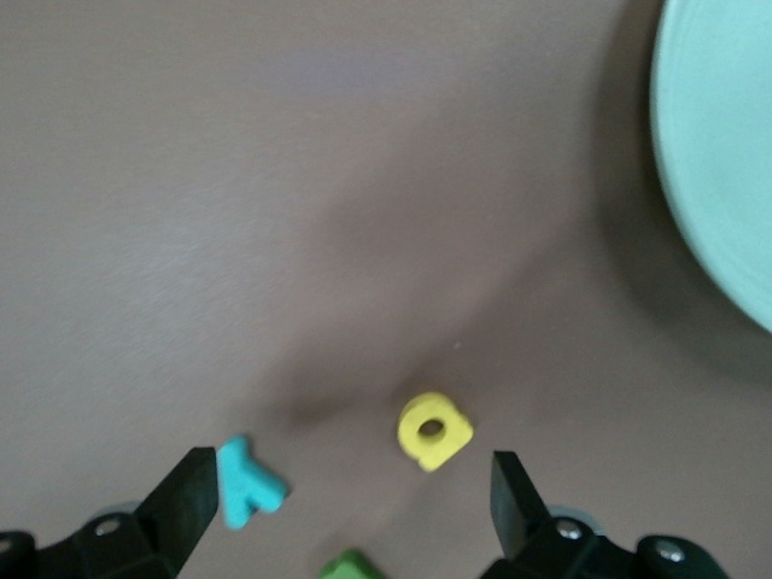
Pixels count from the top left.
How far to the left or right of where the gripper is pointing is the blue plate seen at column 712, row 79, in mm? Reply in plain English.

The left/right displacement of the blue plate relative to the tool tip is 125mm right.

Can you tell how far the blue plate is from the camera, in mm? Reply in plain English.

Looking through the camera, the blue plate is about 163mm away.

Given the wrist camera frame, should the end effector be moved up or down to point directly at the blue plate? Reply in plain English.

In this camera frame, the fingers aim at the blue plate once they move up.

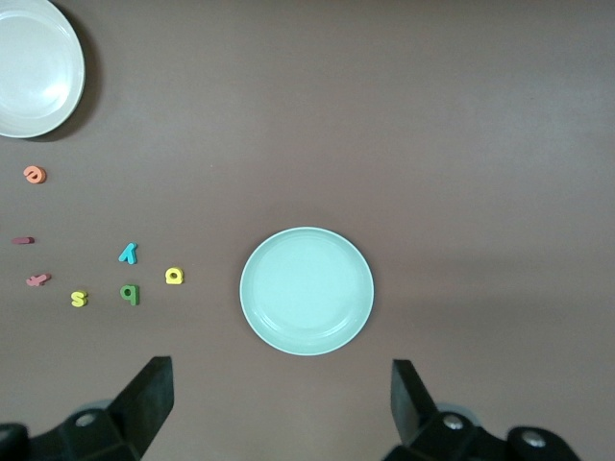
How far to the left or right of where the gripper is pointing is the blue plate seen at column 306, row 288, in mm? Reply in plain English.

The left/right displacement of the blue plate relative to the tool tip is 9mm right.

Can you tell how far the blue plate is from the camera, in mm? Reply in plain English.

Looking through the camera, the blue plate is about 572mm away.

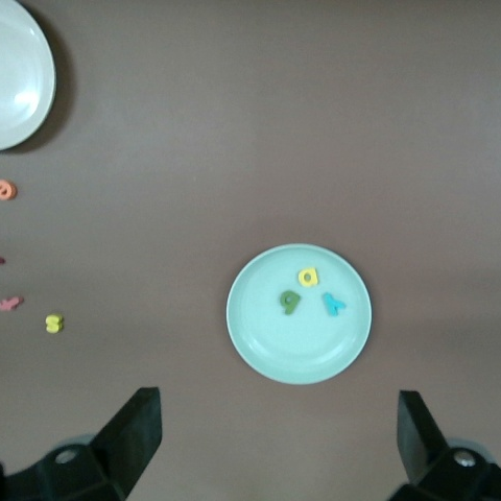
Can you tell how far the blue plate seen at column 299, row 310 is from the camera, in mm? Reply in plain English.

Looking through the camera, the blue plate is about 574mm away.

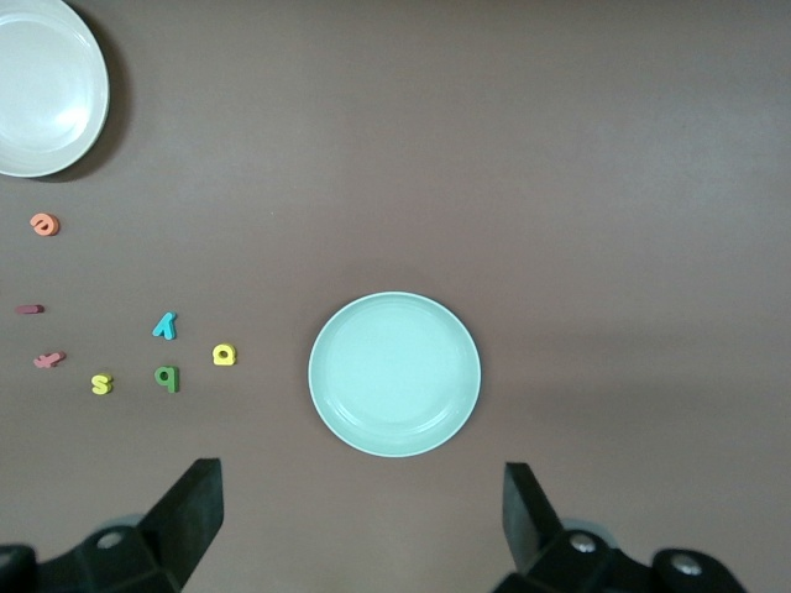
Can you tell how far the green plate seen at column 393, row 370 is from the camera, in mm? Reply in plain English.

Looking through the camera, the green plate is about 572mm away.

